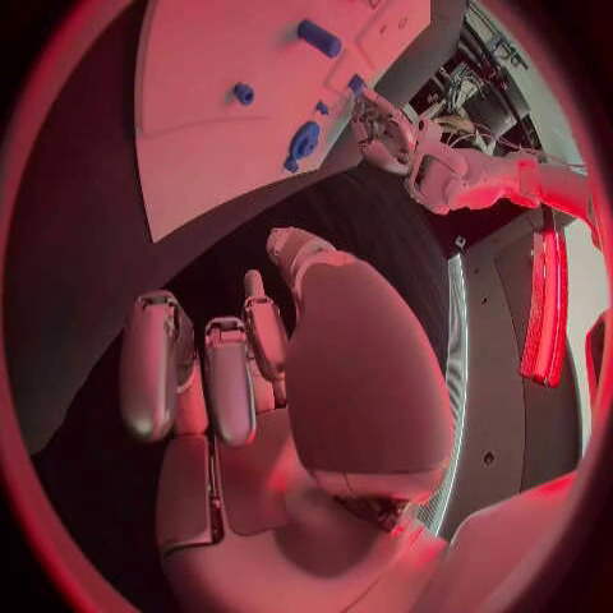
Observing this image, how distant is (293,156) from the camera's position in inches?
9.74

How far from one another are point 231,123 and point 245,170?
86mm

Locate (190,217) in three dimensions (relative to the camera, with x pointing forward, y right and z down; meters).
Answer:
(0.189, -0.146, -0.094)

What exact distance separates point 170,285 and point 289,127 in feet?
0.92

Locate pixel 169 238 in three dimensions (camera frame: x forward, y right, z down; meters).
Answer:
(0.189, -0.181, -0.075)

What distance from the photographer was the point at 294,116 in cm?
17.9

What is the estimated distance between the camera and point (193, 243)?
0.24 meters

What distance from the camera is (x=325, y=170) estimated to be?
0.46 m

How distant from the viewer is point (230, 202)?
0.25 m

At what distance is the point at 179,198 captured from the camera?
5.83 inches

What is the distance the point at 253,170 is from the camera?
0.22m

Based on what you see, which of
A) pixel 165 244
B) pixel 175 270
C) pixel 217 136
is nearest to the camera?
pixel 217 136

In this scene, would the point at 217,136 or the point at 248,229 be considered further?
the point at 248,229

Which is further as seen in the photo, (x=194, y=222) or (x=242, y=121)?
(x=194, y=222)

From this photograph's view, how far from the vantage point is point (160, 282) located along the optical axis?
227 mm

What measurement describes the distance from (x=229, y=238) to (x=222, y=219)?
48 millimetres

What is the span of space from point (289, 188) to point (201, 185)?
264mm

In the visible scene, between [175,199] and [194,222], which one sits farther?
[194,222]

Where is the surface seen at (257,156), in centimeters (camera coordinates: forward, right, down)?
(20.0, -6.1, -16.6)

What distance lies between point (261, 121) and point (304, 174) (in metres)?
0.26

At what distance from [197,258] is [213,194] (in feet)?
0.40

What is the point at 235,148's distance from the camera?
158 millimetres

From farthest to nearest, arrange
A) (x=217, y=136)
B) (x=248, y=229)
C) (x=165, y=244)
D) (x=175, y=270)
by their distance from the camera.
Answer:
(x=248, y=229) → (x=175, y=270) → (x=165, y=244) → (x=217, y=136)
